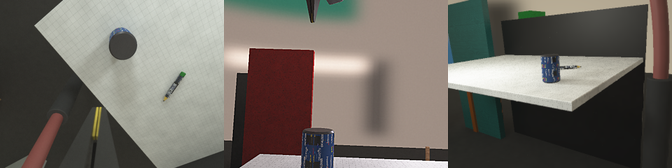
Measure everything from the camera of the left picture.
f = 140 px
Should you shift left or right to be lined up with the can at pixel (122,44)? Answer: right
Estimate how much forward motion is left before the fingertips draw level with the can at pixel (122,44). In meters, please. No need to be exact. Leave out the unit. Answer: 0.27
